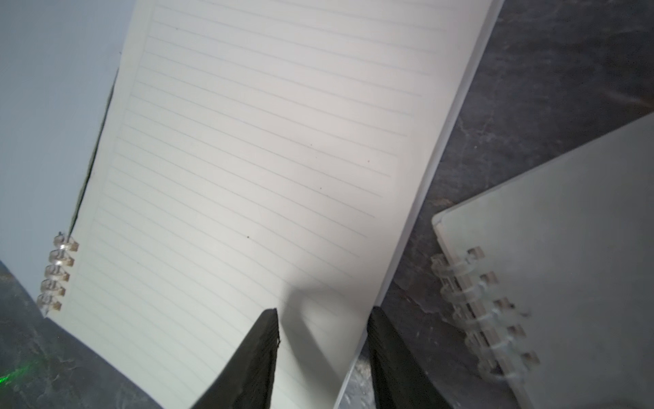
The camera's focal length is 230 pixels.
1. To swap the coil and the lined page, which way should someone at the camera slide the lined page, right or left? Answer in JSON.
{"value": "left"}
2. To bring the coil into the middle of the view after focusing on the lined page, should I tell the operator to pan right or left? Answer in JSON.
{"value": "left"}
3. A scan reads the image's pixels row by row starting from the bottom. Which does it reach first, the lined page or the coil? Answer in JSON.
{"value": "the coil"}
